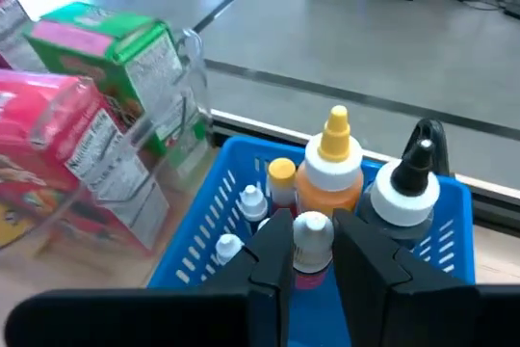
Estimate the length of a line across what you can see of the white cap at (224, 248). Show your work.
Actual size ≈ 1.6 cm
Edges: (217, 256), (237, 236)
Size in pixels = √((237 − 217)² + (256 − 236)²) = 28 px
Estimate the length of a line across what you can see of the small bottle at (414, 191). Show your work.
Actual size ≈ 2.6 cm
Edges: (381, 170), (433, 204)
Size in pixels = √((433 − 381)² + (204 − 170)²) = 62 px
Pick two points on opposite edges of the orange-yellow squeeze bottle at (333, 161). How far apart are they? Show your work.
Actual size ≈ 2.6 cm
Edges: (302, 161), (360, 161)
Size in pixels = 360 − 302 = 58 px
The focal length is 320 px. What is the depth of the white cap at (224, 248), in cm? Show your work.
Distance from the camera = focal length × actual size / size in pixels = 320 × 1.6 / 28 = 18.3 cm
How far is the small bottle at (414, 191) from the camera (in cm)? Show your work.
Distance from the camera = focal length × actual size / size in pixels = 320 × 2.6 / 62 = 13.4 cm
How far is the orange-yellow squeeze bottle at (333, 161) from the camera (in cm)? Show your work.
Distance from the camera = focal length × actual size / size in pixels = 320 × 2.6 / 58 = 14.3 cm
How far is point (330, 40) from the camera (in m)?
1.88
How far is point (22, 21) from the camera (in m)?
0.23
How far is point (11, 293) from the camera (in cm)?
21.0
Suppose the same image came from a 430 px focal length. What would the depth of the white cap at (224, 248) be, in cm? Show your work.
Distance from the camera = focal length × actual size / size in pixels = 430 × 1.6 / 28 = 24.6 cm
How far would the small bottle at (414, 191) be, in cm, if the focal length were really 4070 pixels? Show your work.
Distance from the camera = focal length × actual size / size in pixels = 4070 × 2.6 / 62 = 170.7 cm
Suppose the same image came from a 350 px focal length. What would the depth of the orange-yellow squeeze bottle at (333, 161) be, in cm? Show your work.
Distance from the camera = focal length × actual size / size in pixels = 350 × 2.6 / 58 = 15.7 cm
